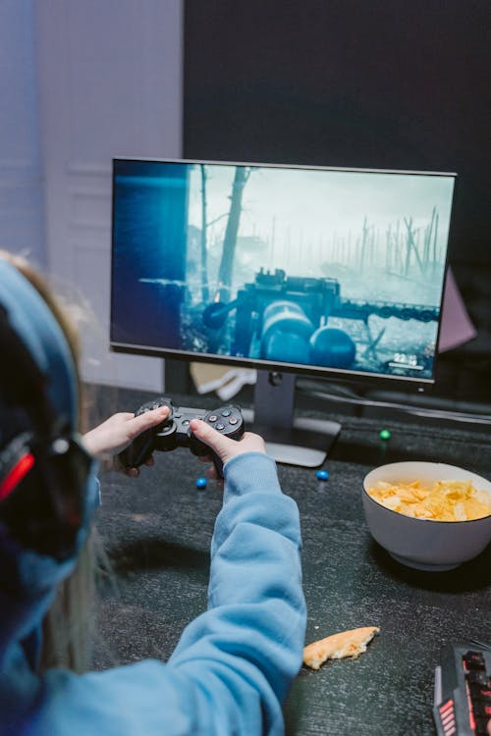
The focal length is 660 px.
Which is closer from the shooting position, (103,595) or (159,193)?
(103,595)

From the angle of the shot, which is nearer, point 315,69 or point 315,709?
point 315,709

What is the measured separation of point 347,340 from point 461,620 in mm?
492

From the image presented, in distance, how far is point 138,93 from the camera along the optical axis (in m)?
2.34

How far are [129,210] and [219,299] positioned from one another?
22cm

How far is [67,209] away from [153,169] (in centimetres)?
158

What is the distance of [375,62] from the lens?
6.69 ft

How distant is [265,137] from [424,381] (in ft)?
4.55

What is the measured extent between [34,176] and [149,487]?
6.43ft

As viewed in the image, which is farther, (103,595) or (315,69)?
(315,69)

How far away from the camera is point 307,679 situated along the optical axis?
0.64m

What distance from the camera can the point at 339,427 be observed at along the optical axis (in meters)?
1.24

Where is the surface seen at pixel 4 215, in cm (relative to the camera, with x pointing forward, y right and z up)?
(248, -91, 58)

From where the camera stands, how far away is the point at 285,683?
0.52m

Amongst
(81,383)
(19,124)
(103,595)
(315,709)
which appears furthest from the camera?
(19,124)

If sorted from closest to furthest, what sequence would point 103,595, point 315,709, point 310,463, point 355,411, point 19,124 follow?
point 315,709, point 103,595, point 310,463, point 355,411, point 19,124

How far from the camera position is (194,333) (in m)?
1.15

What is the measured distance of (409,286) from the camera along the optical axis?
1.04 metres

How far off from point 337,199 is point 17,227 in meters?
1.83

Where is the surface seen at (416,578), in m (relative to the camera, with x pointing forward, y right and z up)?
(0.80, 0.21, -0.26)

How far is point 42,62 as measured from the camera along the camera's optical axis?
2459mm

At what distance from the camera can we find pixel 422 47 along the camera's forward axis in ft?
6.54

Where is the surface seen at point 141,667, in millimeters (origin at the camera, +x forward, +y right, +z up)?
(427, -67, -195)
